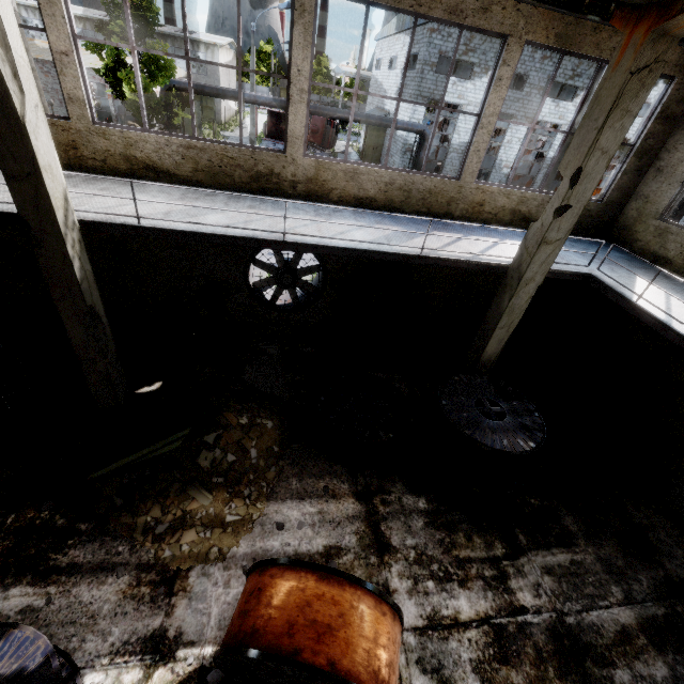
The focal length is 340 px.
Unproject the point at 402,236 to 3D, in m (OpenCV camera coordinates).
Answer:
(1.26, -2.19, 7.13)

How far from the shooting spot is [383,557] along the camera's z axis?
5.95 m

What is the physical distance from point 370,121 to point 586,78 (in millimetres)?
18441

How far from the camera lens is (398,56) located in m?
30.3

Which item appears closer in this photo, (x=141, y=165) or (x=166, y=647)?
(x=166, y=647)

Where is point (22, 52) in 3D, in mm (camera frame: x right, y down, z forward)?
(-3764, -3411, 4035)

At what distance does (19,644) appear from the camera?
12.6 feet

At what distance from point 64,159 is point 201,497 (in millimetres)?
7238

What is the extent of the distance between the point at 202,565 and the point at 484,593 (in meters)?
4.68

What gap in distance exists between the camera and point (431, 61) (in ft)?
81.1

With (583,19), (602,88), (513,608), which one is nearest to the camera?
(602,88)

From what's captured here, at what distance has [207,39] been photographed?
38812 mm

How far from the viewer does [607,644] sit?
215 inches

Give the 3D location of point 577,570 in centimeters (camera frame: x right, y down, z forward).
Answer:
(434, 421, 630)

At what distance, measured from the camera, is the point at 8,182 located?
4.47m

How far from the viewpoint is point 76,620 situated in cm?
470

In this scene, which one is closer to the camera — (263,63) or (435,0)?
(435,0)

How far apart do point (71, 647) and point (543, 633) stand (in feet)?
22.5

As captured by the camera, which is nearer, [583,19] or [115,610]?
[115,610]

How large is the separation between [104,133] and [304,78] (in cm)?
408

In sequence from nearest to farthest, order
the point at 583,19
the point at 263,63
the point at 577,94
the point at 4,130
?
the point at 4,130, the point at 583,19, the point at 577,94, the point at 263,63

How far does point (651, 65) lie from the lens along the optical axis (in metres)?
4.54

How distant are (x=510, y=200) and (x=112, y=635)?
36.9 feet
